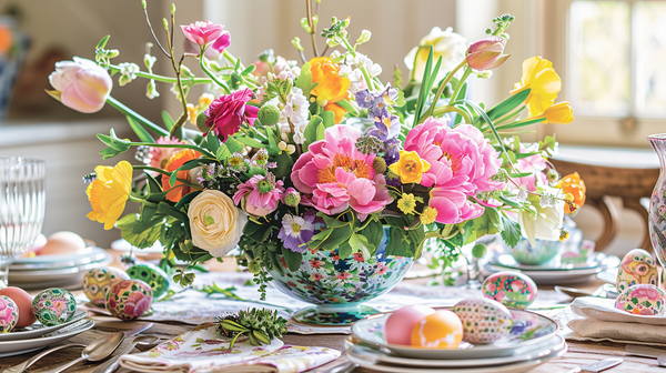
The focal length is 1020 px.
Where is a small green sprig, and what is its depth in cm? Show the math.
Pixel: (251, 325)
Opposite edges: (215, 325), (285, 325)
Span in the image = 285 - 215 = 70 px
True span ≈ 7.8 cm
Distance from the camera = focal length · true span / span in the image = 1020 · 7.8 / 70 = 113.7 cm
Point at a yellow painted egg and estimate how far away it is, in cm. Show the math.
Pixel: (437, 331)
Opposite edges: (412, 336), (462, 326)
Span in the image = √((462 - 412)² + (336 - 326)²) = 51 px
True span ≈ 4.9 cm
Distance from the camera = focal length · true span / span in the image = 1020 · 4.9 / 51 = 98.0 cm
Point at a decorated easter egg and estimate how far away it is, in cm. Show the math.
Pixel: (483, 320)
Opposite edges: (452, 310), (510, 328)
Span in the image = √((510 - 452)² + (328 - 310)²) = 61 px
True span ≈ 6.1 cm
Distance from the camera = focal length · true span / span in the image = 1020 · 6.1 / 61 = 102.0 cm
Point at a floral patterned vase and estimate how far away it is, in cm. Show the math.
Pixel: (341, 283)
Opposite edges: (283, 292), (411, 266)
Span in the image = √((411 - 283)² + (292 - 266)²) = 131 px
True span ≈ 15.6 cm
Distance from the camera = focal length · true span / span in the image = 1020 · 15.6 / 131 = 121.5 cm
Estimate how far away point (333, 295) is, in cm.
122.7
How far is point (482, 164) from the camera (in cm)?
109.9
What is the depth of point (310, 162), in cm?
109.3
